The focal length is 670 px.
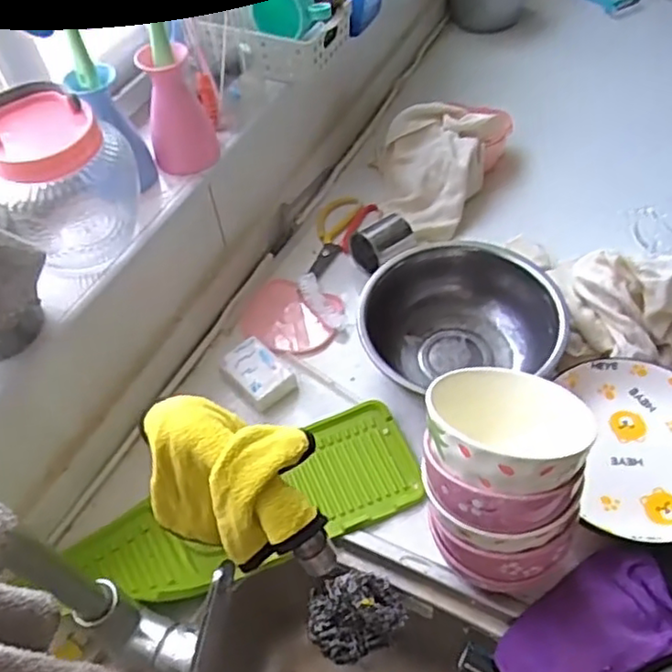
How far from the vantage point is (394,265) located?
2.292 feet

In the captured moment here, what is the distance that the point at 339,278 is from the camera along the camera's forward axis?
811mm

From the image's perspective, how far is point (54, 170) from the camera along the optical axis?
22.13 inches

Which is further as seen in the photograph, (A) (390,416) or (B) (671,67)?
(B) (671,67)

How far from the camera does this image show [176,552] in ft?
1.963

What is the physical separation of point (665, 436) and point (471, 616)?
0.245 meters

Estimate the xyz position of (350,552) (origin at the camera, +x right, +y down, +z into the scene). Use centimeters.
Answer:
(1.3, 19.5, 60.5)

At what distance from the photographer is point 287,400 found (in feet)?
2.326

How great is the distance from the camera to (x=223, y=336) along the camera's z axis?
76.4cm

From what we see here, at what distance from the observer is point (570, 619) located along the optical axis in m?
0.539

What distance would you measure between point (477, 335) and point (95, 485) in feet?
1.418

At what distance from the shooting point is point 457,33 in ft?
3.772

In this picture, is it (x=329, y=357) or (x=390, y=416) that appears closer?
(x=390, y=416)

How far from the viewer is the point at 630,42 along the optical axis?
1120 mm

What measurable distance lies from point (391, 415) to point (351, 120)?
47.8cm

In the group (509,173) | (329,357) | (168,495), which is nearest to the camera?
(168,495)

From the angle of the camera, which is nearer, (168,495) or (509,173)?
(168,495)

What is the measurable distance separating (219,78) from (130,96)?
0.100 metres

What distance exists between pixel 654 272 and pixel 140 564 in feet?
1.846

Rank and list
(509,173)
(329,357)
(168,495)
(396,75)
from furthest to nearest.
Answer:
(396,75) → (509,173) → (329,357) → (168,495)

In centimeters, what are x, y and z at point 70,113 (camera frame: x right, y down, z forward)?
(-22.3, -18.7, 56.5)

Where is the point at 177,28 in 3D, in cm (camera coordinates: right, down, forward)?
(-16.2, -31.4, 68.6)

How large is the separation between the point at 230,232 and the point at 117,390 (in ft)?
0.730
